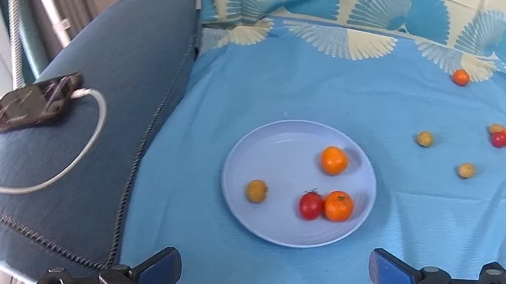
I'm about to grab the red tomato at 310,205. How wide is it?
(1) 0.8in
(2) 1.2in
2
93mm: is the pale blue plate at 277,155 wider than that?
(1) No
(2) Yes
2
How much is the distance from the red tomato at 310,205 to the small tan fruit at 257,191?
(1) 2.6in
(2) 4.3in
1
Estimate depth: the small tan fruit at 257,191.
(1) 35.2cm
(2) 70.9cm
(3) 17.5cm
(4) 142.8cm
1
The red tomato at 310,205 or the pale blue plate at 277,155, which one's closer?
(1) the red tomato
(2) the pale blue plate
1
